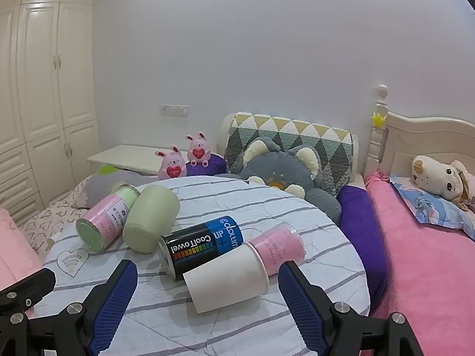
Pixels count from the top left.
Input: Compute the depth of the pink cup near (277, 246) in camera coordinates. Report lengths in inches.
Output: 11.0 in
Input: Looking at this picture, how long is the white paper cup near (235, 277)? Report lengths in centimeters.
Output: 8.7 cm
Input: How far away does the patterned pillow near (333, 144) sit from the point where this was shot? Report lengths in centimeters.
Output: 93.2 cm
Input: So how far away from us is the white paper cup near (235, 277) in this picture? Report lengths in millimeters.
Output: 235 mm
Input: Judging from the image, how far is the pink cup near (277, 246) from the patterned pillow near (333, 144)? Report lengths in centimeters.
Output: 91.2 cm
